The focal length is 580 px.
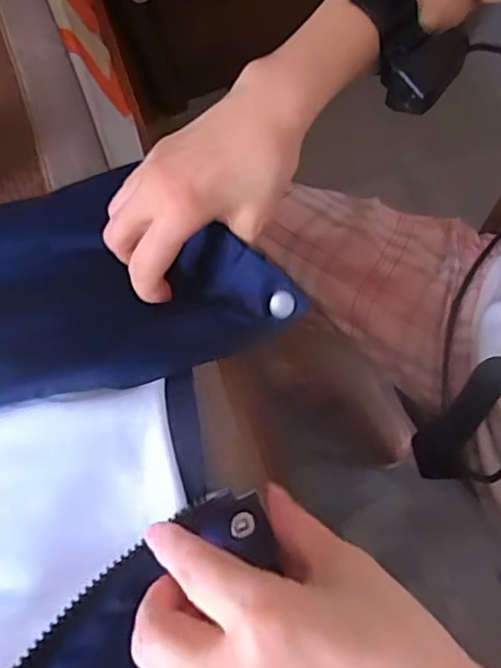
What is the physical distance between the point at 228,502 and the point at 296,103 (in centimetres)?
21.3

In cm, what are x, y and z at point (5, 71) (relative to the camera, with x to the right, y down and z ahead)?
(-19.9, -22.0, 47.9)

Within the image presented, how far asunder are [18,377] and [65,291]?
2.39 inches

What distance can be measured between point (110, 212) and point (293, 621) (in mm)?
238

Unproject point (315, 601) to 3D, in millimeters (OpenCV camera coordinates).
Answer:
(28, 97, 246)

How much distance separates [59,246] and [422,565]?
1.906 feet

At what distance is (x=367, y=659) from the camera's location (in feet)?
0.771

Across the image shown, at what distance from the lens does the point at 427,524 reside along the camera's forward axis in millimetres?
758

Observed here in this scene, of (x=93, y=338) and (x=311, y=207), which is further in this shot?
(x=311, y=207)

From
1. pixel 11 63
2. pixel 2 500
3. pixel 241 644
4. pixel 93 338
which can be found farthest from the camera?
pixel 11 63

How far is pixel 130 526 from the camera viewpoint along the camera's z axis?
31.2 centimetres

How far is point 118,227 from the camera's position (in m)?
0.355

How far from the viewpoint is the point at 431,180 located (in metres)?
1.532

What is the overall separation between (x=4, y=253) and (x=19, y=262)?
0.040 feet

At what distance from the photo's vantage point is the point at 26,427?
0.324m

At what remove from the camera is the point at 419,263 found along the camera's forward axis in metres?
0.510

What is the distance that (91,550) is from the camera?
12.21 inches

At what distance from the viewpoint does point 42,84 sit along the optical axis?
0.465 meters

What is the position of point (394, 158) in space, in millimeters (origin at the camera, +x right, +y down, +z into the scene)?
(402, -496, 1511)

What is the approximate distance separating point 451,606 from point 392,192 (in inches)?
43.76

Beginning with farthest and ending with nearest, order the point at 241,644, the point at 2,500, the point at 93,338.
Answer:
the point at 93,338
the point at 2,500
the point at 241,644
